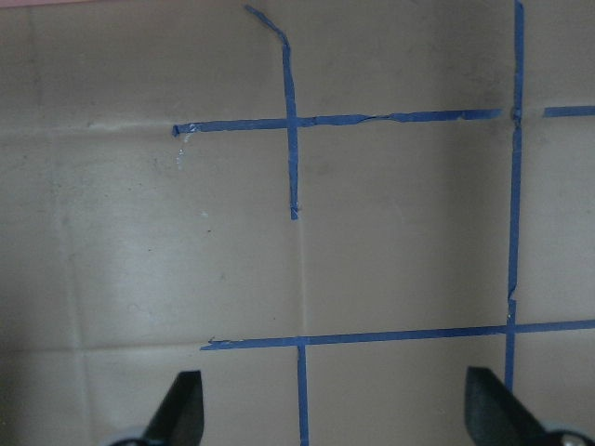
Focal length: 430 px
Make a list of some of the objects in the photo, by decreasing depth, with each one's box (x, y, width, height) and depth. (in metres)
blue tape strip: [516, 320, 79, 13]; 0.495 m
blue tape strip: [298, 345, 12, 101]; 0.488 m
blue tape strip: [543, 106, 52, 12]; 0.453 m
blue tape strip: [172, 109, 330, 28]; 0.451 m
blue tape strip: [505, 0, 19, 390]; 0.436 m

